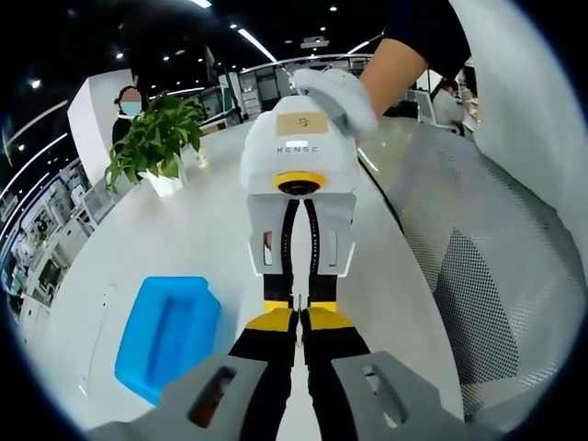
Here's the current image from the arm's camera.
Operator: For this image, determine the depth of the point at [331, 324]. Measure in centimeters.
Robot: 8.5 cm
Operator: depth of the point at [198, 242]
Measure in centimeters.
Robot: 33.9 cm
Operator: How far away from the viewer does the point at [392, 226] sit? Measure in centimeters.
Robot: 28.3 cm
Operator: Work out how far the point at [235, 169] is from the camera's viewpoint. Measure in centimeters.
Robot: 60.2 cm
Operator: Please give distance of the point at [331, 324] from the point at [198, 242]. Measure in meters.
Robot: 0.328 m
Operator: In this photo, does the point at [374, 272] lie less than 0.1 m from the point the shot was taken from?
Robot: No
